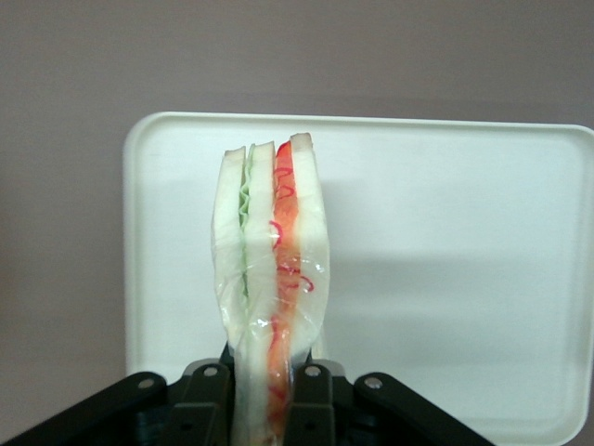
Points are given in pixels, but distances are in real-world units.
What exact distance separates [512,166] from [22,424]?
0.472m

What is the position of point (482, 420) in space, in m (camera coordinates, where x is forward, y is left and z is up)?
(0.315, -0.161, -0.170)

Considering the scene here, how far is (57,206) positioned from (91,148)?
0.187 ft

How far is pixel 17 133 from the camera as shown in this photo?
293 millimetres

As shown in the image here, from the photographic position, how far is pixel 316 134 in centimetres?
29.5

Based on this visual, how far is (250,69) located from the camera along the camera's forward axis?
292 millimetres

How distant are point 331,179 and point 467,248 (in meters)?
0.129

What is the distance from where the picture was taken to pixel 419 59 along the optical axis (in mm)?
293

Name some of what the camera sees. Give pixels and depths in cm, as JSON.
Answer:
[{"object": "tray", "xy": [464, 261], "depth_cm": 30.5}]

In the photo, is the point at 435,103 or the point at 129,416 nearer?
the point at 129,416

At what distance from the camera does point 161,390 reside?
11.0 cm

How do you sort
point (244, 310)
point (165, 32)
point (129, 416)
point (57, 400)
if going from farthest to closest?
1. point (57, 400)
2. point (165, 32)
3. point (244, 310)
4. point (129, 416)

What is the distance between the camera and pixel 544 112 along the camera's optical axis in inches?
11.70

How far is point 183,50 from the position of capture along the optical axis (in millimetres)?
290

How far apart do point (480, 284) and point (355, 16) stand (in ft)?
0.809

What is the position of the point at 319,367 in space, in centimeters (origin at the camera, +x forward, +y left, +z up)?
(11.9, -0.7, -4.6)

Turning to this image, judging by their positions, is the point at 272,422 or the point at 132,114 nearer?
the point at 272,422

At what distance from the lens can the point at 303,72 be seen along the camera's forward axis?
0.292m
